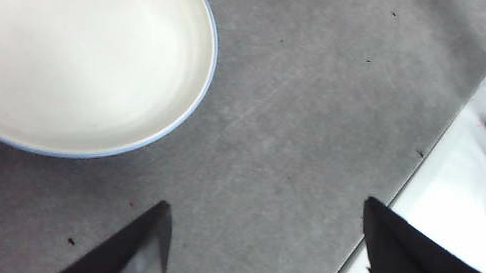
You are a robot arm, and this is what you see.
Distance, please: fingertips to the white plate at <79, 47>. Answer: 244 millimeters
